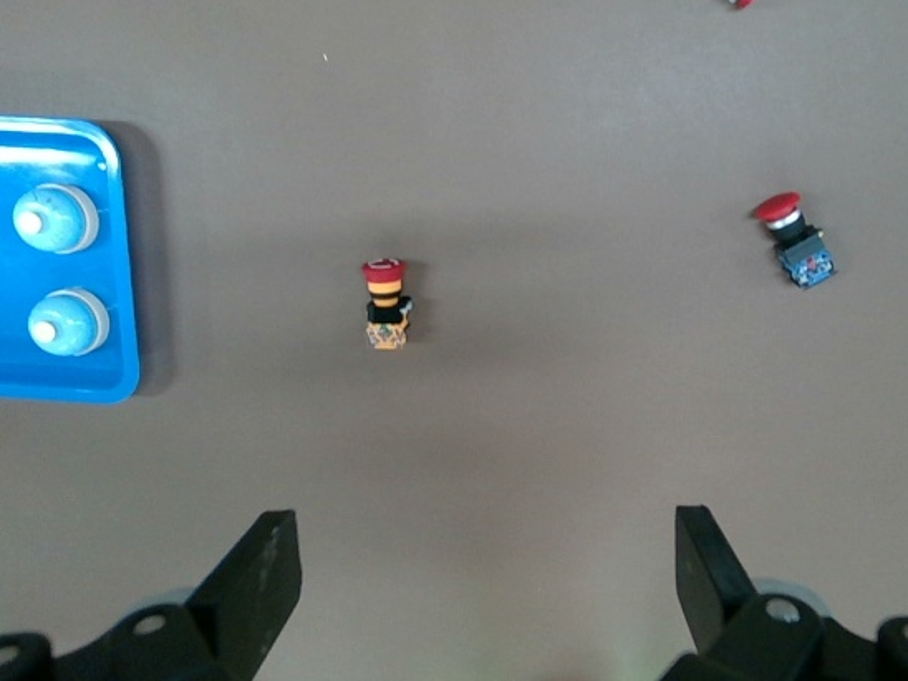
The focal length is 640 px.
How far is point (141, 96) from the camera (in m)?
0.573
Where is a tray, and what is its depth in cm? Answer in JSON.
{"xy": [95, 385], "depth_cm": 61.0}
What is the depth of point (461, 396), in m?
0.615
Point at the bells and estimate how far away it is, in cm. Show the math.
Location: (57, 217)
Edge pixels: (55, 184), (55, 252)
Apparent span = 252 − 184 = 68 px
Actual span ≈ 6.1 cm
Depth = focal length × actual span ÷ apparent span = 640 × 6.1 ÷ 68 = 57.4 cm
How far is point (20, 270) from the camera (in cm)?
61.5
